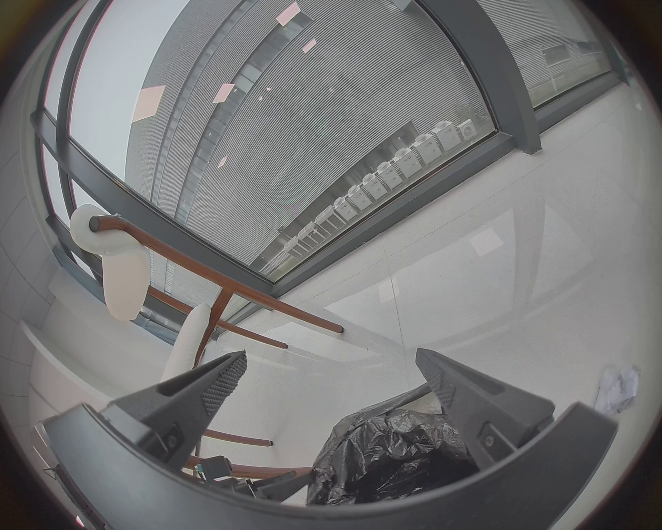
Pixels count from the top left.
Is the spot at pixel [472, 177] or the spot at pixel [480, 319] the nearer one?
spot at pixel [480, 319]
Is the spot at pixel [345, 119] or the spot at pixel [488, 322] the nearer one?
spot at pixel [488, 322]
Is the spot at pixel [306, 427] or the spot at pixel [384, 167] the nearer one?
spot at pixel [306, 427]
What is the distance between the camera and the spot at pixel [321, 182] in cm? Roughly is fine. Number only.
67
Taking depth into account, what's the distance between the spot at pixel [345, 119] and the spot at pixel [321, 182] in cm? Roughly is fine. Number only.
25
